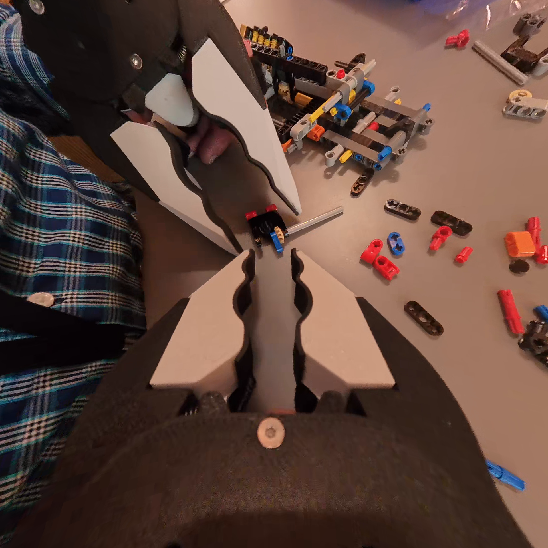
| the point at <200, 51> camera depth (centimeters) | 12 |
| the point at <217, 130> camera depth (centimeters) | 19 |
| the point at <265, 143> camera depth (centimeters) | 14 |
